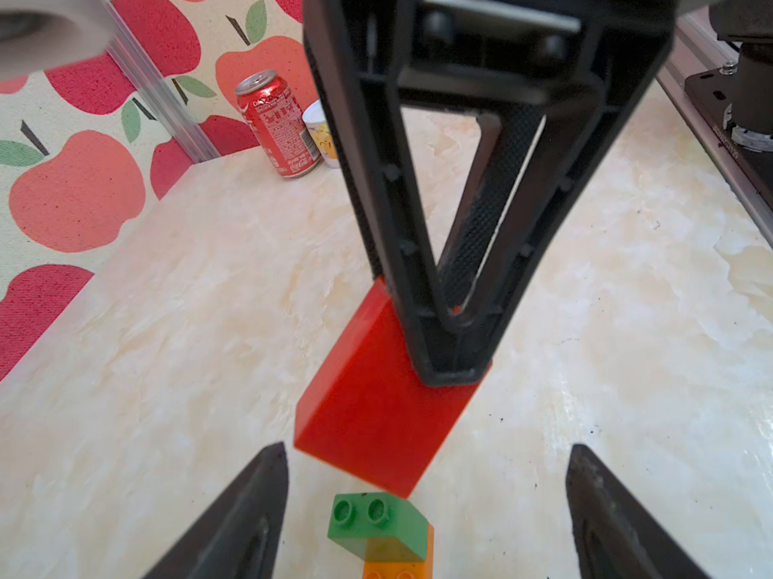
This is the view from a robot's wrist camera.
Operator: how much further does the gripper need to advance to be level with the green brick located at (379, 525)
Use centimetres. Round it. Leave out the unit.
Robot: 3
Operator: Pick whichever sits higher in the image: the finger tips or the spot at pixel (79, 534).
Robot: the finger tips
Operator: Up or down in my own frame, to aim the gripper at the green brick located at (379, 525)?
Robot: down
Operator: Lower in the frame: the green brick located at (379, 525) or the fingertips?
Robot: the green brick located at (379, 525)
